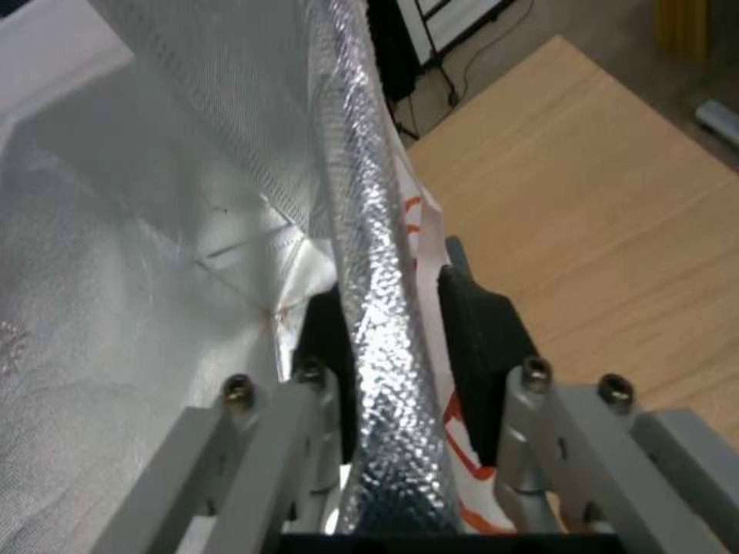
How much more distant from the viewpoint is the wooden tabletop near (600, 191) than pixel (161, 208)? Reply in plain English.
Around 160 mm deeper.
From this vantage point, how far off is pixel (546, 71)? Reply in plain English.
It's about 556 mm away.
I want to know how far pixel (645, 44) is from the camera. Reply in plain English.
1589 mm.
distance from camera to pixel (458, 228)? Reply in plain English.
Somewhere near 491 mm.
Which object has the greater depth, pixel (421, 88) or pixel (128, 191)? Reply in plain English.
That would be pixel (421, 88).
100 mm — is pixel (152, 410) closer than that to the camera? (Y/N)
N
